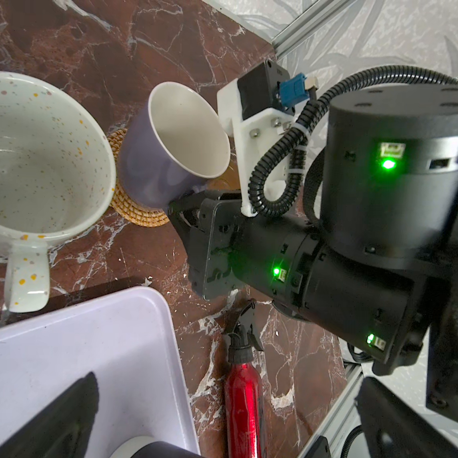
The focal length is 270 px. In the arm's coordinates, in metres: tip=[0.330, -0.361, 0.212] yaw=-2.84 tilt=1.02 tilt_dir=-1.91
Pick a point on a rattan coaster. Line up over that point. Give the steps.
Rattan coaster: pixel (146, 217)
Spot straight below the gripper: (62, 354)
Offset right in the picture ~ 0.063 m
Offset up in the picture ~ 0.130 m
Picture right, in the arm's axes = (cos(yaw), sin(yaw)) = (cos(-2.84), sin(-2.84)) = (-0.955, -0.297)
Picture up, in the arm's axes = (-sin(yaw), cos(yaw)) = (0.297, -0.955)
Move = offset right * picture right + offset up * picture up = 0.063 * (-0.955, -0.297) + 0.130 * (0.297, -0.955) = (-0.022, -0.143) m
New position = tip + move = (0.330, -0.361) + (-0.022, -0.143) = (0.308, -0.504) m
Distance to move = sqrt((-0.022)**2 + (-0.143)**2) = 0.145 m
Already lined up (within 0.02 m)? 0.145 >= 0.02, so no
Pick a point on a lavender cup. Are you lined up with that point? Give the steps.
Lavender cup: pixel (152, 154)
Spot straight below the gripper: (62, 354)
Offset right in the picture ~ 0.021 m
Offset up in the picture ~ 0.148 m
Picture right, in the arm's axes = (cos(yaw), sin(yaw)) = (cos(-2.84), sin(-2.84)) = (-0.955, -0.297)
Picture up, in the arm's axes = (-sin(yaw), cos(yaw)) = (0.297, -0.955)
Move = offset right * picture right + offset up * picture up = 0.021 * (-0.955, -0.297) + 0.148 * (0.297, -0.955) = (0.024, -0.148) m
New position = tip + move = (0.330, -0.361) + (0.024, -0.148) = (0.354, -0.509) m
Distance to move = sqrt(0.024**2 + (-0.148)**2) = 0.150 m
Lined up (within 0.02 m)? 0.150 >= 0.02, so no
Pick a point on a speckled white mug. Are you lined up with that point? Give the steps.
Speckled white mug: pixel (16, 149)
Spot straight below the gripper: (62, 354)
Offset right in the picture ~ -0.060 m
Offset up in the picture ~ 0.152 m
Picture right, in the arm's axes = (cos(yaw), sin(yaw)) = (cos(-2.84), sin(-2.84)) = (-0.955, -0.297)
Picture up, in the arm's axes = (-sin(yaw), cos(yaw)) = (0.297, -0.955)
Move = offset right * picture right + offset up * picture up = -0.060 * (-0.955, -0.297) + 0.152 * (0.297, -0.955) = (0.102, -0.127) m
New position = tip + move = (0.330, -0.361) + (0.102, -0.127) = (0.432, -0.488) m
Distance to move = sqrt(0.102**2 + (-0.127)**2) = 0.163 m
Lined up (within 0.02 m)? 0.163 >= 0.02, so no
